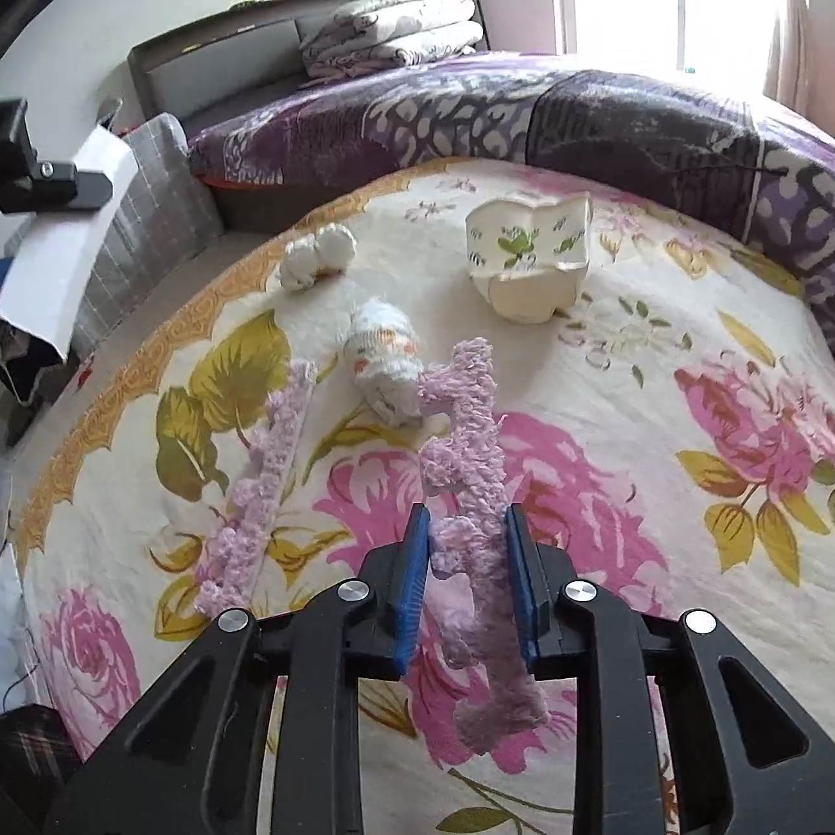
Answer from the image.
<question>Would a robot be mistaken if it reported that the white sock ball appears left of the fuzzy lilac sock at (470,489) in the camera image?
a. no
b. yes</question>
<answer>a</answer>
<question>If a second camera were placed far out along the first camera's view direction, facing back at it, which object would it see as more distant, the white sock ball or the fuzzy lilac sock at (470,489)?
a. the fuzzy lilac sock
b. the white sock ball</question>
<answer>a</answer>
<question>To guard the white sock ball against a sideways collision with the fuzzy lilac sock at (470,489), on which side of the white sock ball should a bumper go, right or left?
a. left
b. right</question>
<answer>b</answer>
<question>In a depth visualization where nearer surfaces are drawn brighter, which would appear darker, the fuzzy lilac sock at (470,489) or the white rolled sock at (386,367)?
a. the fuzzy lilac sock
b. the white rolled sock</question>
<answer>b</answer>
